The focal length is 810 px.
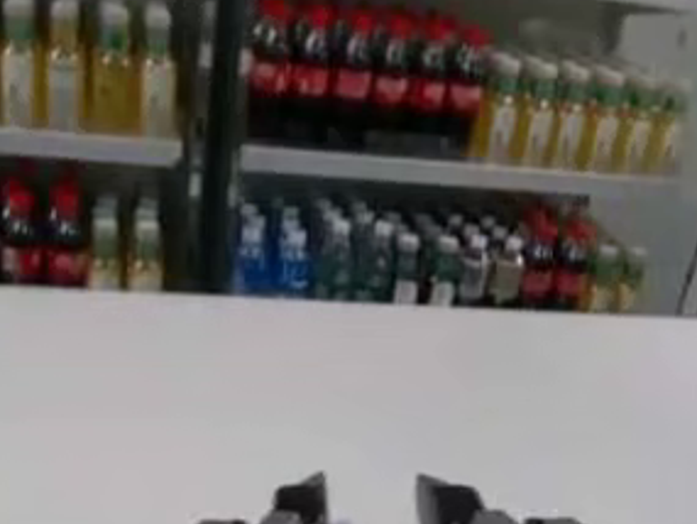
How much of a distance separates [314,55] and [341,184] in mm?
357

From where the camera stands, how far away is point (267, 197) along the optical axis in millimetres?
1614

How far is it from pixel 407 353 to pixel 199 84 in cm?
79.8

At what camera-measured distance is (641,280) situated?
1.690 m

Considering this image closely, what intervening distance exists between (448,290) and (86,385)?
1146 mm

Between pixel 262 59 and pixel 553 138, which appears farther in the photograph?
pixel 553 138

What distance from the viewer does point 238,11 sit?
119.3cm

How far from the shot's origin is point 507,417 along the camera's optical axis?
49.8 cm

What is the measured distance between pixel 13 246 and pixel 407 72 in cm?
72.5

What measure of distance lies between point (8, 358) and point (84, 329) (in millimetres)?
60

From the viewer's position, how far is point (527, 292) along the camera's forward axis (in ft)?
5.287

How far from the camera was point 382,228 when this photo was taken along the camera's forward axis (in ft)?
4.888

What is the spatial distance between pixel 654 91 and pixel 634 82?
0.155 ft

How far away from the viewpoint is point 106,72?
4.214 feet

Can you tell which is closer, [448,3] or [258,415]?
[258,415]

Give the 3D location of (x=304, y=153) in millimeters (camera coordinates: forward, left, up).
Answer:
(1376, 76, 182)

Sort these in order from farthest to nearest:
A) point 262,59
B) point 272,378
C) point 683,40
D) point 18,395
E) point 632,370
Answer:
point 683,40 > point 262,59 > point 632,370 > point 272,378 > point 18,395

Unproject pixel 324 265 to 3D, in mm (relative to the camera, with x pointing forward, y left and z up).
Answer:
(1476, 46, -8)

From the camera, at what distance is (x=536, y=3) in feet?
5.831

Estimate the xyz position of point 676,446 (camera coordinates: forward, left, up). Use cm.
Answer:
(49.9, -20.3, -11.4)

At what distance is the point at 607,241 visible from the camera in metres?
1.699

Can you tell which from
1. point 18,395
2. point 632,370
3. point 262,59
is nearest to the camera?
point 18,395

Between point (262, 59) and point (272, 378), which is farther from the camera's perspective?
point (262, 59)
